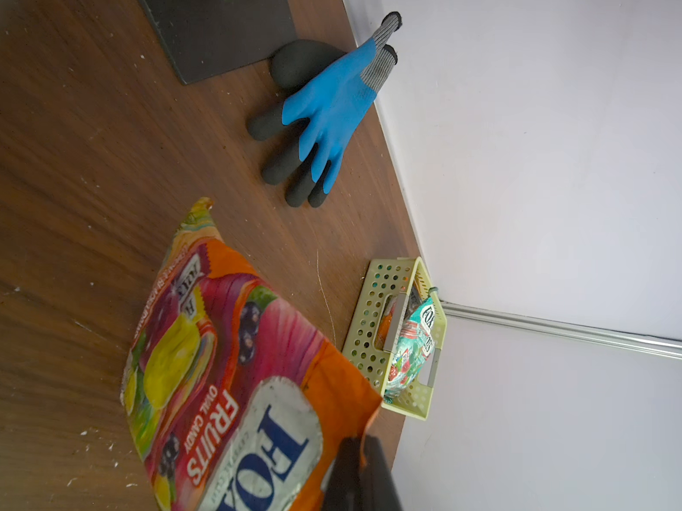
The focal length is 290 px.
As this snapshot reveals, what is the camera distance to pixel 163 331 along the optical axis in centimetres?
14.9

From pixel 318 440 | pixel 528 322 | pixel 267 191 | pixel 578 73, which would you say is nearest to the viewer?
pixel 318 440

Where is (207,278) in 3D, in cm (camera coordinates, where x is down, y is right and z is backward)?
(1.0, -5.9, -13.4)

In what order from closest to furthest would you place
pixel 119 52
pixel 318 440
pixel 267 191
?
pixel 318 440 < pixel 119 52 < pixel 267 191

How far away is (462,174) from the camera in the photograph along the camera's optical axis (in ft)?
1.699

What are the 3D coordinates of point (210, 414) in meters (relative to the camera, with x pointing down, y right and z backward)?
(0.058, -0.050, -0.112)

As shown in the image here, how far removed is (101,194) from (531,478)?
2.786ft

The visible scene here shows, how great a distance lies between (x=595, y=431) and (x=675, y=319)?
0.279 meters

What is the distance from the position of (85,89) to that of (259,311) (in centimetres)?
17.1

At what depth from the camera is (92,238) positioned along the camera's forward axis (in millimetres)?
183

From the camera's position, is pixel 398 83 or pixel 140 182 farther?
pixel 398 83

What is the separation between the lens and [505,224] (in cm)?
56.2

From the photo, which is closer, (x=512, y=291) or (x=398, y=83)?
(x=398, y=83)

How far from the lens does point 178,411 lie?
126 millimetres

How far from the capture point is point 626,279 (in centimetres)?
53.5

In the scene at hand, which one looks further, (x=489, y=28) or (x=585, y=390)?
(x=585, y=390)

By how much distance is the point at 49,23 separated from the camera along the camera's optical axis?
0.169m

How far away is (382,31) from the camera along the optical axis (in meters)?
0.359

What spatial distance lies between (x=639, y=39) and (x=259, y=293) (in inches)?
17.84

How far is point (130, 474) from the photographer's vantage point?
0.665 feet

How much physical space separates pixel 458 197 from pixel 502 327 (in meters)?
0.439

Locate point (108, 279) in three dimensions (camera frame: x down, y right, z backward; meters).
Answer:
(0.015, -0.144, -0.190)

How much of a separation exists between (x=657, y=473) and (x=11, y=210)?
97.0cm
